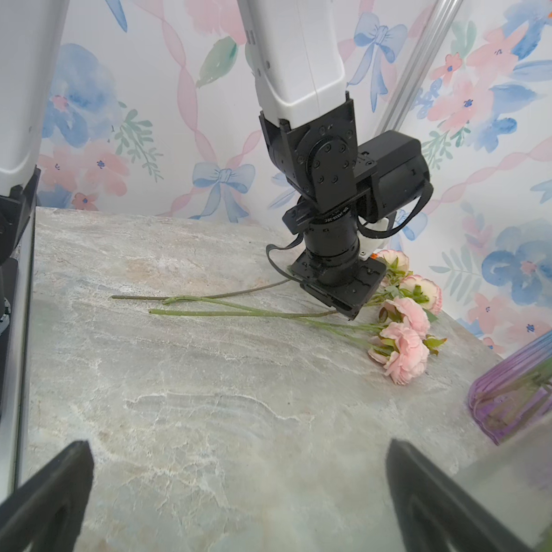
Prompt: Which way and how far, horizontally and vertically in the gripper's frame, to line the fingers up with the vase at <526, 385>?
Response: right 13.3 inches, then down 7.1 inches

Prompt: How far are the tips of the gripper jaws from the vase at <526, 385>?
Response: 17.2 inches

